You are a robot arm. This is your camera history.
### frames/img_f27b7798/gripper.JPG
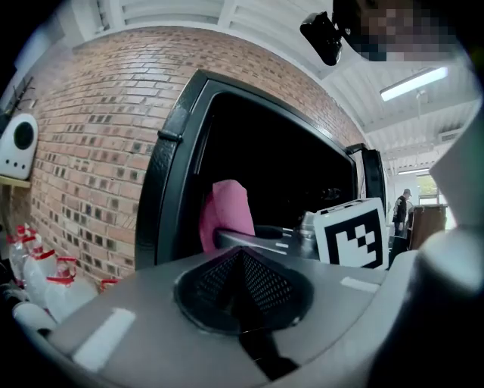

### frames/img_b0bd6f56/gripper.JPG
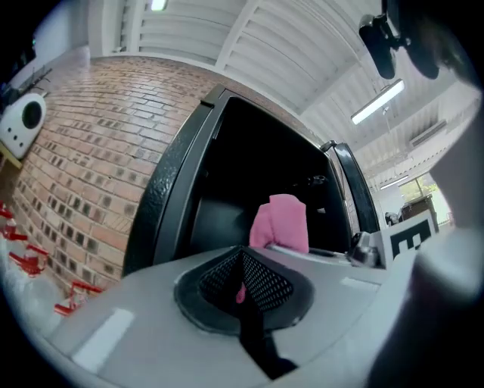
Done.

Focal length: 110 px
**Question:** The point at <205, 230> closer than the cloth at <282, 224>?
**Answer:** no

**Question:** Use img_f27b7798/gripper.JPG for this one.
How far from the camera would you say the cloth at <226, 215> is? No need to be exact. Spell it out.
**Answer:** one hundred forty-two millimetres

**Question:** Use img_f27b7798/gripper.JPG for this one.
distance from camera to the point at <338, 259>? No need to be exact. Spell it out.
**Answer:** sixty-three millimetres

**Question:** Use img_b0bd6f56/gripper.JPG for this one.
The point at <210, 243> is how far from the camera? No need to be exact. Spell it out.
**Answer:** three hundred fifty millimetres

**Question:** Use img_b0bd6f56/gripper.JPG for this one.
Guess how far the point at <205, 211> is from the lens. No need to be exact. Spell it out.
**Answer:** three hundred eighty-one millimetres

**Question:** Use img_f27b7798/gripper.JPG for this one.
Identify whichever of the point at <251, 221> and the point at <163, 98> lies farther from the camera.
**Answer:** the point at <163, 98>

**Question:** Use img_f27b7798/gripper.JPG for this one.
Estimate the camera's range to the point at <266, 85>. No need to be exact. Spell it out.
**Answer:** six hundred one millimetres

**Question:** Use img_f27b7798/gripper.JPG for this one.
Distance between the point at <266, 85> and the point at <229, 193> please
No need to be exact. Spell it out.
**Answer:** eight hundred sixty-three millimetres

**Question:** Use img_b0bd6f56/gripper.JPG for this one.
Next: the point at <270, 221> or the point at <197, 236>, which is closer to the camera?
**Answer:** the point at <270, 221>

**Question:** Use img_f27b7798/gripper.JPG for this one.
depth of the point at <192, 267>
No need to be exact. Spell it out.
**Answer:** sixty-three millimetres

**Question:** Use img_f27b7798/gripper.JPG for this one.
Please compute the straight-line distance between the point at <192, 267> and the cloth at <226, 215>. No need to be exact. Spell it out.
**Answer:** eighty-three millimetres

